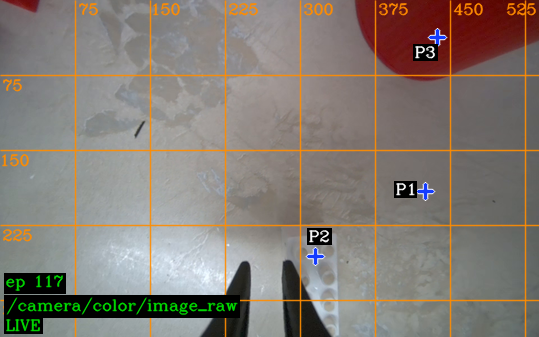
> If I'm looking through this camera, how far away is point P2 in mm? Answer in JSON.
{"result_mm": 124}
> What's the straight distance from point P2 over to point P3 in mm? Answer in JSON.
{"result_mm": 135}
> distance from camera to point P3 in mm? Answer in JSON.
{"result_mm": 101}
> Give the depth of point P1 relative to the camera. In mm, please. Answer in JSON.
{"result_mm": 144}
